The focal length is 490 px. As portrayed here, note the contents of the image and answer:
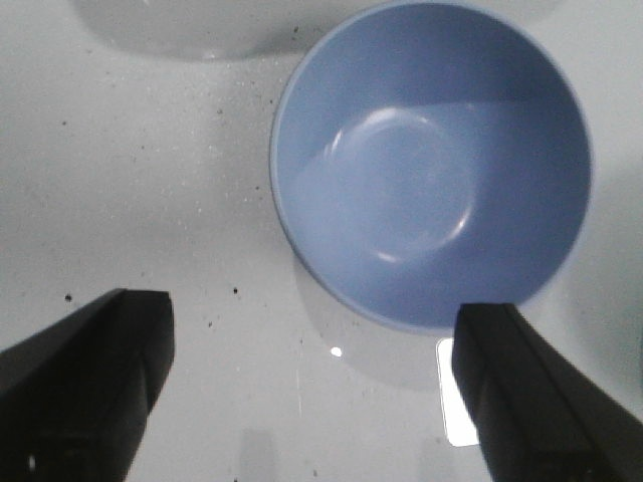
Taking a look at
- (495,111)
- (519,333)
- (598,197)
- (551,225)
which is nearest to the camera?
(519,333)

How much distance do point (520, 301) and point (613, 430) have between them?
0.445ft

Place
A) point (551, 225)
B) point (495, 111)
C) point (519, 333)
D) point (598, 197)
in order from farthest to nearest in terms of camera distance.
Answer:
point (598, 197), point (495, 111), point (551, 225), point (519, 333)

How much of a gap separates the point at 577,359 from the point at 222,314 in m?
0.18

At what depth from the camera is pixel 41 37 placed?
0.25m

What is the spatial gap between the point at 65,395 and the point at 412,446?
8.17 inches

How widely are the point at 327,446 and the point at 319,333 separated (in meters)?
0.05

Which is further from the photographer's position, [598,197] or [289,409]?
[598,197]

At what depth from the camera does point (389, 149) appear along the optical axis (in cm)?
25.5

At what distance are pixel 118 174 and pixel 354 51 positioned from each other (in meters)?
0.13

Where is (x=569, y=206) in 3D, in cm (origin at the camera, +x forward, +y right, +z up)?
(21.1, 10.5, 0.5)

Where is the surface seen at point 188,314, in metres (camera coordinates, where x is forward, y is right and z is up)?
(0.242, -0.066, -0.047)

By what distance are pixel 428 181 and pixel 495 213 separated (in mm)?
37

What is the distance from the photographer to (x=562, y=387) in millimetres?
81

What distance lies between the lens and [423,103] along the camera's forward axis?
25.0cm

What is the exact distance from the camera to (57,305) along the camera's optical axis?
23.7 centimetres

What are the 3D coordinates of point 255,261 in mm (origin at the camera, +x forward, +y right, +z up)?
(248, -34, -22)

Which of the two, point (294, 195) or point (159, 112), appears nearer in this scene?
point (294, 195)

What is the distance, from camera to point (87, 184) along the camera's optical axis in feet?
0.80

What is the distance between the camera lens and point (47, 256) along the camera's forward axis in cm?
23.9

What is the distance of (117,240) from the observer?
24.3 cm

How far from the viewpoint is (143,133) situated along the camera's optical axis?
0.25m

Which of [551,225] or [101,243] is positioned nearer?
[551,225]
